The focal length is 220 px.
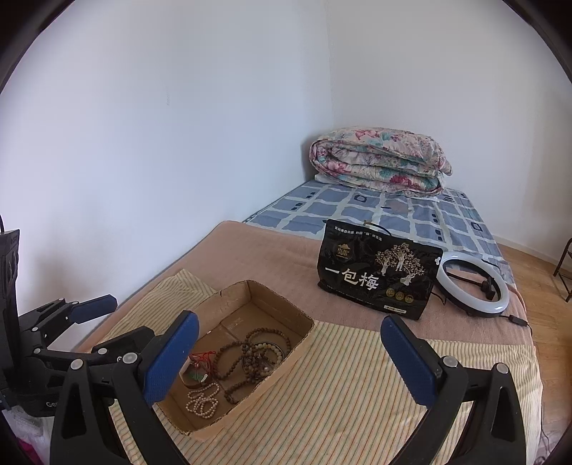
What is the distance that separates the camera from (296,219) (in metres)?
0.79

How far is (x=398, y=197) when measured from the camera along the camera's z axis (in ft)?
3.15

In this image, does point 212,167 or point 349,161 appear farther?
point 349,161

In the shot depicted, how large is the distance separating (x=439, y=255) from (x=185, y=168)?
633mm

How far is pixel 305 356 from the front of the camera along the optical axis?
0.33m

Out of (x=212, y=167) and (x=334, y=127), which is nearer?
(x=212, y=167)

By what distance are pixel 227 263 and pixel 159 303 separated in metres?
0.20

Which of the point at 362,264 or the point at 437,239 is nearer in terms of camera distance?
the point at 362,264

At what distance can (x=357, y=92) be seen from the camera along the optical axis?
3.839ft

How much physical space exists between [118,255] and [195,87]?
19.40 inches

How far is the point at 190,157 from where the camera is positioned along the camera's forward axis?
53.5cm

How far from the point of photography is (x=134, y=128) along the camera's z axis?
0.36 m

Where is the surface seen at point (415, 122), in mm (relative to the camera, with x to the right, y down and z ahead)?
(844, -836, 1100)

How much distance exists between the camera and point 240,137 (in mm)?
684

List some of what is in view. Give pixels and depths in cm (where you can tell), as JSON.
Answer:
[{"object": "green pendant", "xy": [196, 375], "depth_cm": 28.5}, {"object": "black snack bag", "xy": [378, 271], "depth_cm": 39.0}, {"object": "white pearl bracelet", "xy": [202, 398]}, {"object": "striped cloth", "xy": [340, 386], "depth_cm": 27.8}, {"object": "white ring light", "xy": [475, 284]}, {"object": "folded floral quilt", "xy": [382, 166], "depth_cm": 97.1}]

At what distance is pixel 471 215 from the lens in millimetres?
817

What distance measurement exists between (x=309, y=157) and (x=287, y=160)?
24.7cm

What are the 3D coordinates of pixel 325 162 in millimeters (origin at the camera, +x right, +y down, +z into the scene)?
(199, -449, 1073)
